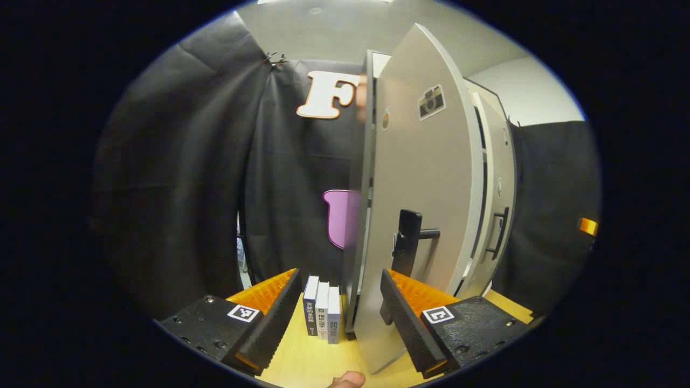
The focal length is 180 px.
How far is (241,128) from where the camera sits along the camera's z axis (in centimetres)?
49.4

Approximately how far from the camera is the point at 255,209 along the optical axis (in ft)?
1.995

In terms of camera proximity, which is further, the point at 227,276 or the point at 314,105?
the point at 314,105

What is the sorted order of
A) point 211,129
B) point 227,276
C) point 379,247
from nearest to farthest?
point 379,247
point 211,129
point 227,276

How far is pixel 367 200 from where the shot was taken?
1.089 feet

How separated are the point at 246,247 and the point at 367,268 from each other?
0.526 meters

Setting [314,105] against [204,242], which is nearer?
[204,242]

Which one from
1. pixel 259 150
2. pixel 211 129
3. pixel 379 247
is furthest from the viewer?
pixel 259 150

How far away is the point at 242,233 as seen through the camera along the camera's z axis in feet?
1.940

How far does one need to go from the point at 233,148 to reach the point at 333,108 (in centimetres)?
42.7

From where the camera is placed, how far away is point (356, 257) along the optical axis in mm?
339

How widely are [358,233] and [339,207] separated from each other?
1.143 ft

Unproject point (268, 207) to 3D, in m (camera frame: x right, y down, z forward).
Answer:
(-0.304, 0.051, 0.641)

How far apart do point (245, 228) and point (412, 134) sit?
26.09 inches

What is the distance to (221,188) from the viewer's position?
0.448 metres

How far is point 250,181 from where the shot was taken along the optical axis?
1.935 ft

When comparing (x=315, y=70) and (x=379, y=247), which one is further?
(x=315, y=70)

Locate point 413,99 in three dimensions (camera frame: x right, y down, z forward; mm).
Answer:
(96, -151, 189)

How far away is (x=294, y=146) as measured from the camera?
647 millimetres

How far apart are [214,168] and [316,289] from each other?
1.727 feet

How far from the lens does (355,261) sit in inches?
13.38

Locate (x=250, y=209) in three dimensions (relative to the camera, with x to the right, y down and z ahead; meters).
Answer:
(-0.362, 0.059, 0.598)

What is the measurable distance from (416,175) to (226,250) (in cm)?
61.6
